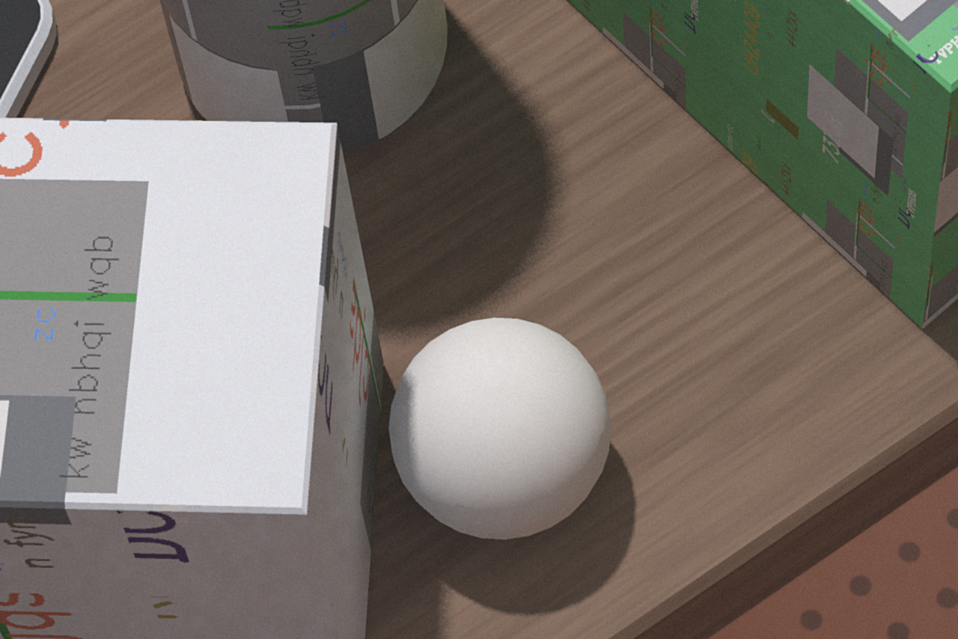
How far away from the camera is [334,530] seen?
598 millimetres

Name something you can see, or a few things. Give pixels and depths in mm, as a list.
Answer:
- ball (500, 428): 624 mm

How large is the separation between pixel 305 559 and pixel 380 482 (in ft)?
0.287

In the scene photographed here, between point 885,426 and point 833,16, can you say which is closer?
point 833,16

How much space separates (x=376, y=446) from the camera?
661 millimetres

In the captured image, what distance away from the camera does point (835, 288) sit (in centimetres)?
67.4

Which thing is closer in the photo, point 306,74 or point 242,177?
point 242,177

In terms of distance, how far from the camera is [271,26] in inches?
25.31

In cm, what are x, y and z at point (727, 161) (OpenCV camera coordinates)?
(4.8, -3.0, 68.7)

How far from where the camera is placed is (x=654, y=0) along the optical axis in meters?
0.667

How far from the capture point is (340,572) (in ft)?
1.994

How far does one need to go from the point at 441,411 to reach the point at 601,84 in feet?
0.320

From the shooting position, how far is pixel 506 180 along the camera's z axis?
27.11 inches

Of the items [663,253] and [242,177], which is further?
[663,253]

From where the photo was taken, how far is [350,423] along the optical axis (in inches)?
24.34

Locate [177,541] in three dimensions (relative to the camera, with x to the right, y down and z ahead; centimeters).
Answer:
(-4.8, 3.5, 57.2)

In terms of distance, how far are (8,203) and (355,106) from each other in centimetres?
10.5

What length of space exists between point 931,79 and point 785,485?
98 millimetres
